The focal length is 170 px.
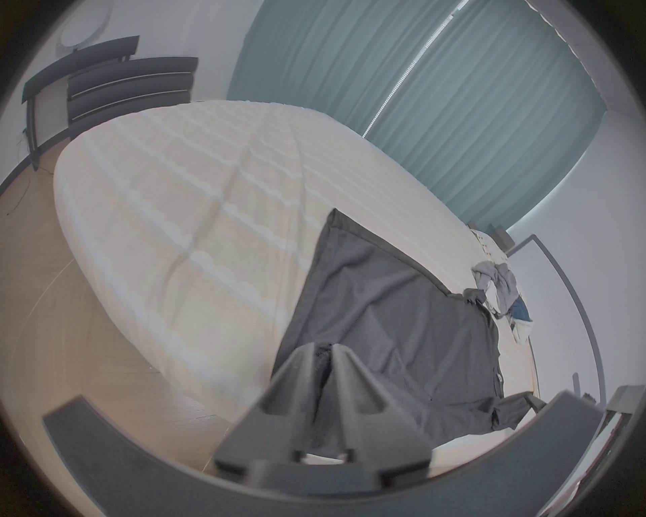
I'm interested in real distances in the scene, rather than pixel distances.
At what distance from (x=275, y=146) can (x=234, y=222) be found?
270 mm

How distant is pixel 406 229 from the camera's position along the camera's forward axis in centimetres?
42.3

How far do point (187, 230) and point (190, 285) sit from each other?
6.5cm

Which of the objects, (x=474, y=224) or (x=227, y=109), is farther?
(x=474, y=224)

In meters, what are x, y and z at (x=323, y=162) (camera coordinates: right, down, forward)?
(0.004, -0.251, 0.419)

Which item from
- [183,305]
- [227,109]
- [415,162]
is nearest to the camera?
[183,305]

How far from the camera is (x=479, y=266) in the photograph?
0.548 metres

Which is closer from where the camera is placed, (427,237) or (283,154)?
(283,154)

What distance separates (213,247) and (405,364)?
0.865 ft

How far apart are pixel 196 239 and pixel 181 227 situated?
0.085 ft

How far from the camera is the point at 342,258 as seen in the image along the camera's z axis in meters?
0.234

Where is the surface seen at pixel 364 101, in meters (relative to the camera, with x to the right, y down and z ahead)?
(0.356, -1.323, 1.131)

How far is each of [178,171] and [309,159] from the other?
0.290 metres

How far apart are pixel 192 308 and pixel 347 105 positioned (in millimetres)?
1769

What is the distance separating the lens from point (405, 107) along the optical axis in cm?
104.4

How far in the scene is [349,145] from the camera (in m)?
0.671

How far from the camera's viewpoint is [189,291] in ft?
0.440

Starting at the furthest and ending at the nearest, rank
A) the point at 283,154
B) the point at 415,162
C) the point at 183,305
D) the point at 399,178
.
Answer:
the point at 415,162 → the point at 399,178 → the point at 283,154 → the point at 183,305

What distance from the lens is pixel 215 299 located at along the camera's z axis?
5.63 inches

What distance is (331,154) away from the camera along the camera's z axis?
0.486 metres

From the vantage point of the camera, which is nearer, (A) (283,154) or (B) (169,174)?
(B) (169,174)

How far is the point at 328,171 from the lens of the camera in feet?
1.306

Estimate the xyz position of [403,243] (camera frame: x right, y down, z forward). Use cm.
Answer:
(18.2, -3.4, 36.8)
